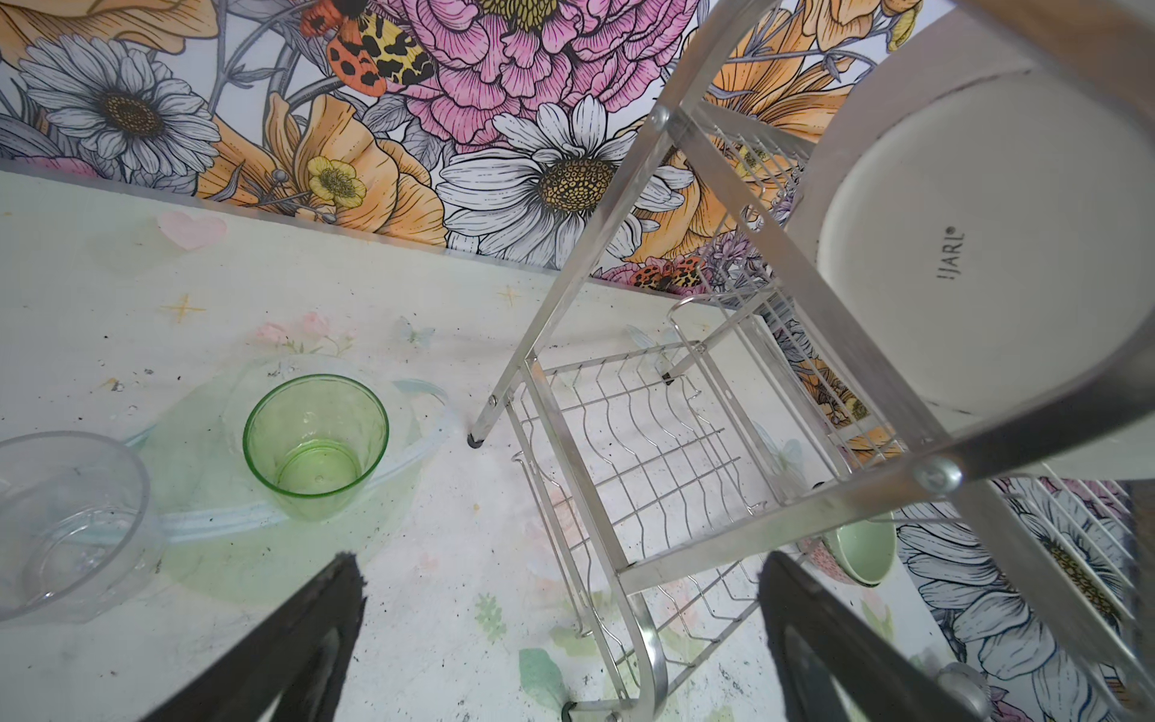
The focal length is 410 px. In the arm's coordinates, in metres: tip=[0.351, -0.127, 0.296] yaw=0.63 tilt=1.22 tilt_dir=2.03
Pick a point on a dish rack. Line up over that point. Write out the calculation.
Dish rack: at (668, 492)
Where the gripper would land: (385, 680)
Offset right in the picture ≈ 0.275 m
Offset up in the picture ≈ 0.171 m
Picture right, in the arm's axes = (cos(yaw), sin(yaw)) = (cos(0.63), sin(0.63)) = (0.808, 0.589)
Picture up, in the arm's axes = (-sin(yaw), cos(yaw)) = (-0.589, 0.808)
Move = offset right × picture right + offset up × picture up = 0.275 × (0.808, 0.589) + 0.171 × (-0.589, 0.808) = (0.121, 0.300) m
New position = tip + move = (0.351, -0.127) + (0.121, 0.300) = (0.472, 0.173) m
Length of the move = √(0.121² + 0.300²) = 0.323 m
Lined up to begin with (within 0.02 m)? 0.323 ≥ 0.02, so no
